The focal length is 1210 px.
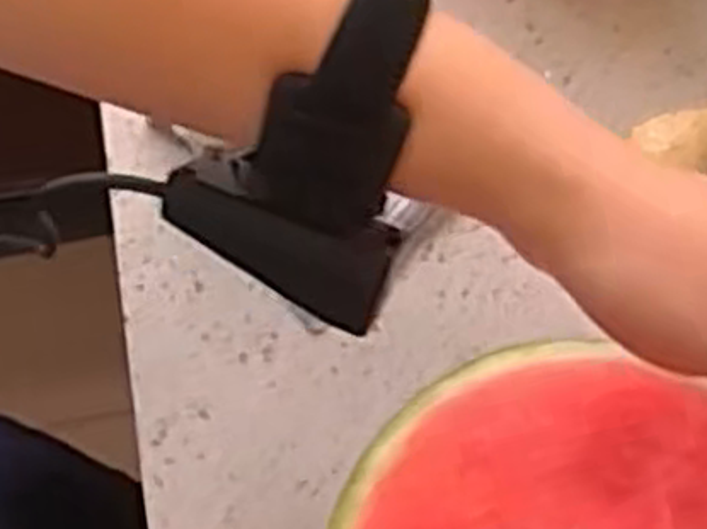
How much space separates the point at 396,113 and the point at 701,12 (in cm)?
28.8

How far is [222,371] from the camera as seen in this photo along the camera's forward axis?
50.9cm

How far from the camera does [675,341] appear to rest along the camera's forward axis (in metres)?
0.322

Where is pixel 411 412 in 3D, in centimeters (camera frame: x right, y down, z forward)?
(2.0, 4.9, 41.0)

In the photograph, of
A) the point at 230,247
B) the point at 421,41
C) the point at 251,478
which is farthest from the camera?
the point at 251,478

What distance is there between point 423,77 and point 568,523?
0.167 metres

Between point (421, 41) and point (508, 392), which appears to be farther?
point (508, 392)

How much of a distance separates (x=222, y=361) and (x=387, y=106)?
0.758 feet

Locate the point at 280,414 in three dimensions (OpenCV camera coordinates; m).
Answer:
(-0.029, 0.060, 0.504)

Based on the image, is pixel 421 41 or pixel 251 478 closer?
pixel 421 41

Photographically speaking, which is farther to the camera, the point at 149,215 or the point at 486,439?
the point at 149,215

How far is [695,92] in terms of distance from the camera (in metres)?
0.528

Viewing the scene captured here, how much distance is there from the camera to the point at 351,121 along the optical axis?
30.5 cm

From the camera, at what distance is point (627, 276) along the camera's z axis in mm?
313

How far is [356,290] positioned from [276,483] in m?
0.171

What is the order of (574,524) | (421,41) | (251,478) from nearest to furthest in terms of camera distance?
(421,41), (574,524), (251,478)

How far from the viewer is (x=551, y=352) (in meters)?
0.423

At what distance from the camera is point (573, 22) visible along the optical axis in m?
0.544

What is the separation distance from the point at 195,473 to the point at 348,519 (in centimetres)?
12.5

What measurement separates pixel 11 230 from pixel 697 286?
1.031 meters

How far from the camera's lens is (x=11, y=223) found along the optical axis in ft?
4.086

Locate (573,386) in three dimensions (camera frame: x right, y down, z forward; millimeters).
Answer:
(75, 41, 413)

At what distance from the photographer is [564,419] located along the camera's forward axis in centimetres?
40.8
